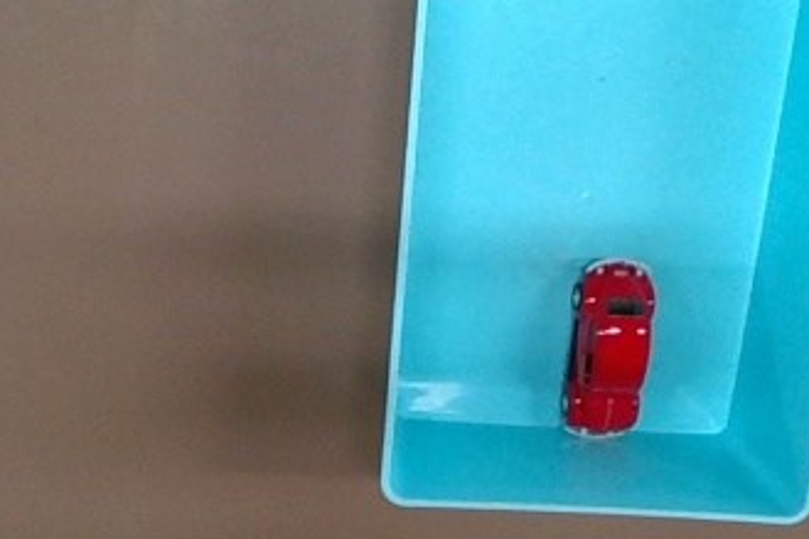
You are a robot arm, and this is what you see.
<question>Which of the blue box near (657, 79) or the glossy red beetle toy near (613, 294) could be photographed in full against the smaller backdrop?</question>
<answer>The glossy red beetle toy</answer>
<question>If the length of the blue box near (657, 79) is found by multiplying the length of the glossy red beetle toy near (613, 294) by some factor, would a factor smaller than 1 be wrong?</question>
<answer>Yes</answer>
